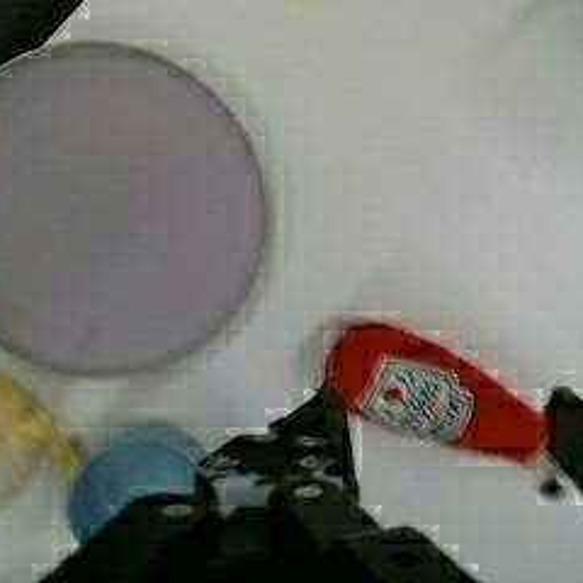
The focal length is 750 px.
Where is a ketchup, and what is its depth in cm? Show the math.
Location: (436, 404)
Endpoints: (423, 438), (452, 350)
Apparent size = sqrt((452 - 423)^2 + (438 - 350)^2) = 93 px
Real size: about 6.9 cm
Distance = focal length * real size / apparent size = 750 * 6.9 / 93 = 55.6 cm
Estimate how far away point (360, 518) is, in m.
0.104
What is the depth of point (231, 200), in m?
0.557
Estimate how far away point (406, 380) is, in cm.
55.8
